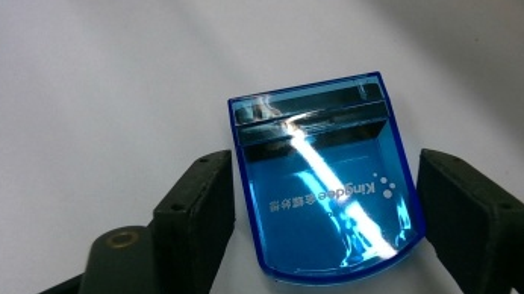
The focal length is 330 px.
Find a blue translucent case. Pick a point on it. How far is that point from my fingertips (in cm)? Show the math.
Where the fingertips would meet: pixel (323, 178), depth: about 11.2 cm
Blue translucent case: pixel (335, 209), depth: about 9.2 cm
Forward = object depth - fingertip depth = 9.2 - 11.2 = -2.0 cm
Right of the fingertips: about 0.2 cm
Down from the fingertips: about 0.8 cm
Distance = sqrt(forward^2 + right^2 + down^2) = sqrt((-2.0)^2 + 0.2^2 + 0.8^2) = 2.2 cm
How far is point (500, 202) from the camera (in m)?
0.066
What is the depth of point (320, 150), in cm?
9.6
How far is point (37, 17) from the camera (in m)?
0.141
